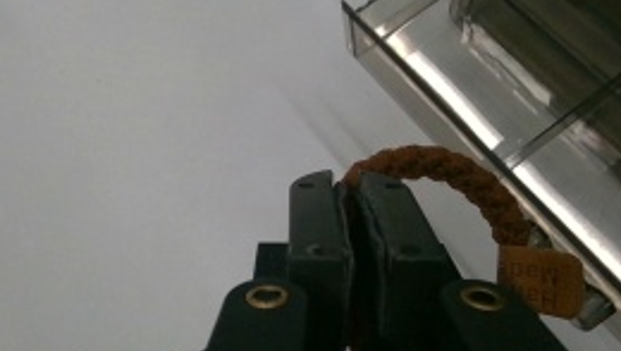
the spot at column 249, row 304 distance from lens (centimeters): 7
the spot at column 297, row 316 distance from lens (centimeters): 7
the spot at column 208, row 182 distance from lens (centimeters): 23
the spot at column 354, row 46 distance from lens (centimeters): 20
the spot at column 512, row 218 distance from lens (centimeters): 9
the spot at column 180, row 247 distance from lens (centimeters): 22
